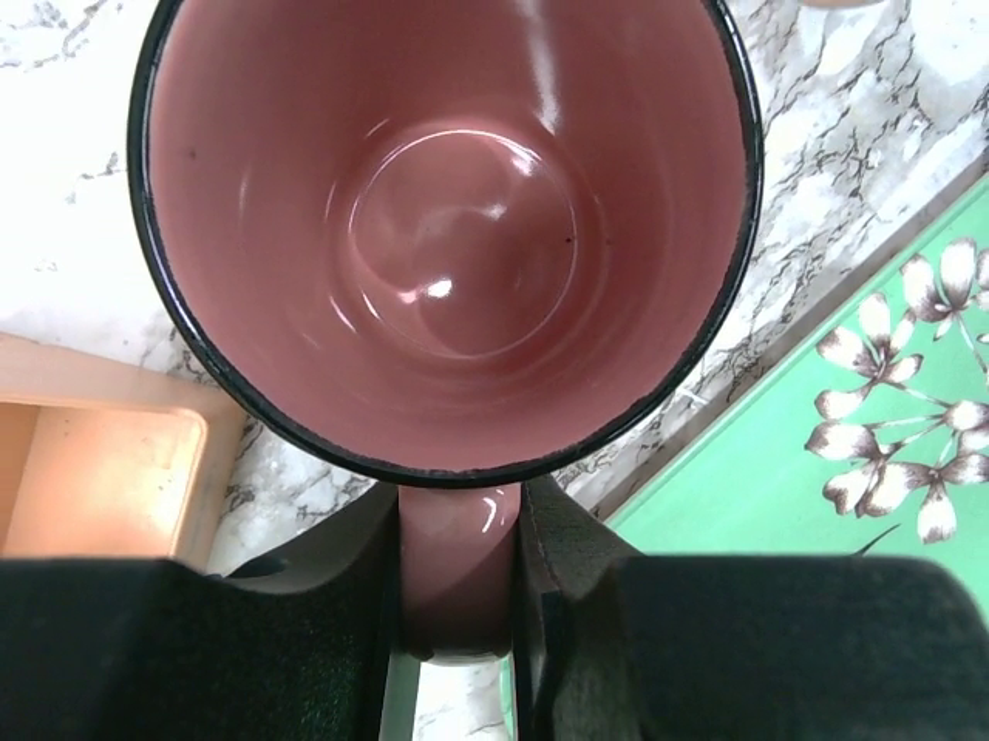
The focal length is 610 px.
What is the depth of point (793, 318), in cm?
22.8
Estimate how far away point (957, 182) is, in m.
0.234
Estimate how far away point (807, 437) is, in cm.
22.8
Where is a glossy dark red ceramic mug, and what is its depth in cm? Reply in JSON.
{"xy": [448, 230], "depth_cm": 12.5}
